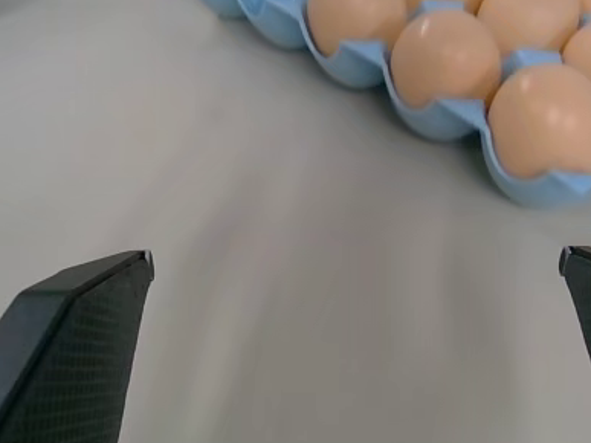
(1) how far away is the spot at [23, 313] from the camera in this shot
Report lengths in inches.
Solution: about 2.9 inches
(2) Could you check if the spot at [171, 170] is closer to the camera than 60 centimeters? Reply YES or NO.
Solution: YES
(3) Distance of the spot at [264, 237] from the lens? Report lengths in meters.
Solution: about 0.211 meters
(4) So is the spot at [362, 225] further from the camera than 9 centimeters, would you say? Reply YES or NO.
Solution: YES
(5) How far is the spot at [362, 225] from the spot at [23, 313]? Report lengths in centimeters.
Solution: about 15.4 centimeters
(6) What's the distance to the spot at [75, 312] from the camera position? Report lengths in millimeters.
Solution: about 74 millimeters
